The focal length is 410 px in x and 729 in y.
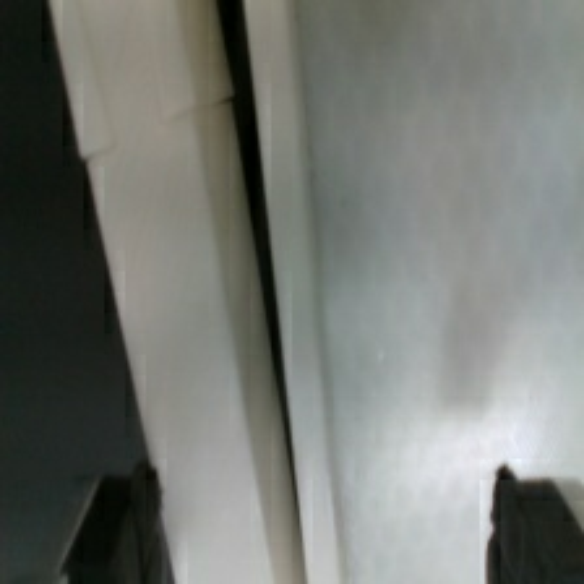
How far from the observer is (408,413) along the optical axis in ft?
0.342

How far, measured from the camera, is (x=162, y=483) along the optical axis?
0.265 ft

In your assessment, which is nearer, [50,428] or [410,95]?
[410,95]

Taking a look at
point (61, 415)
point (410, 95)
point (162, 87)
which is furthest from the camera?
point (61, 415)

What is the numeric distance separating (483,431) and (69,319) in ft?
0.356

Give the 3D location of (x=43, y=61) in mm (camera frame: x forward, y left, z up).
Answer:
(99, 61, 30)

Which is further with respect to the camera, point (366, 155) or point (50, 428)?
point (50, 428)

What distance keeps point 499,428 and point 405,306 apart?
0.098 feet

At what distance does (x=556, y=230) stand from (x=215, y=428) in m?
0.080

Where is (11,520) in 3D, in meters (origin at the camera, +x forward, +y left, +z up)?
(0.122, 0.084, -0.039)

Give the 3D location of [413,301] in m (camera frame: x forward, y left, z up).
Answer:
(0.100, -0.028, -0.002)

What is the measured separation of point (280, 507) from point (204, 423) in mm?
19

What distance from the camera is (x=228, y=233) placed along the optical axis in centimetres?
7.8

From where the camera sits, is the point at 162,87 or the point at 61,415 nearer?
the point at 162,87

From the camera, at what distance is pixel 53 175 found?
0.339 ft

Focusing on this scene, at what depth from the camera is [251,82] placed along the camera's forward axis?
0.284 ft

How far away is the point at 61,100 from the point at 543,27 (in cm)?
11.1

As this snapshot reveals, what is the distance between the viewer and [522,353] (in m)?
0.100

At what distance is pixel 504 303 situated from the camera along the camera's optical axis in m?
0.099

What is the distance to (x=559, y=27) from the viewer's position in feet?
0.290

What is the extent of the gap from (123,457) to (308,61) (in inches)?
3.08

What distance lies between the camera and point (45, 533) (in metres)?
0.122

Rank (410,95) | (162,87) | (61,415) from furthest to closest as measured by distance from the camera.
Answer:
1. (61,415)
2. (410,95)
3. (162,87)
